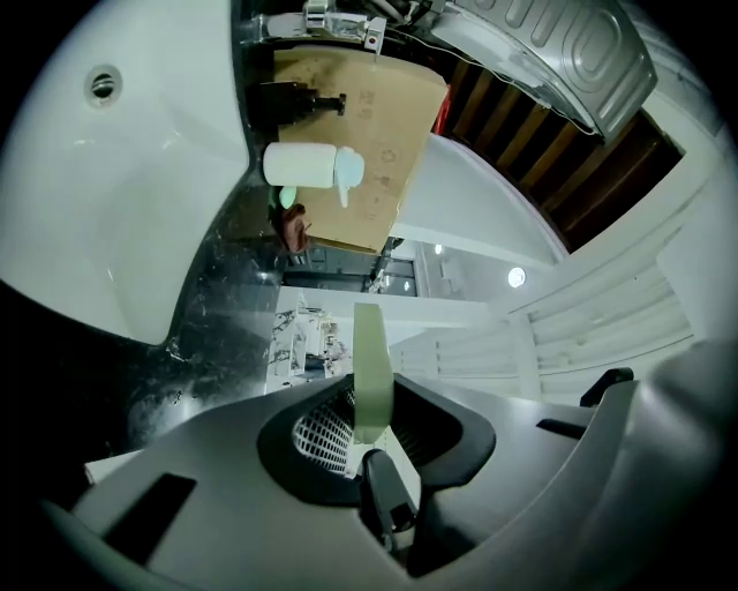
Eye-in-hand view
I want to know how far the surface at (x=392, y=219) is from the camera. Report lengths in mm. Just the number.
508
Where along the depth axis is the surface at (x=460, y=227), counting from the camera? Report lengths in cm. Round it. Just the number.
92
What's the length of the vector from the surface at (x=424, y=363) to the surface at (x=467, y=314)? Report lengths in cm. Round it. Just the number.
227
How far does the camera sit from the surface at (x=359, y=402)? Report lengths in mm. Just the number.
84
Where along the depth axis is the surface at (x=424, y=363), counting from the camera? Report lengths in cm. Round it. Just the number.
361
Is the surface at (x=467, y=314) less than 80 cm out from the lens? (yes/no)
no
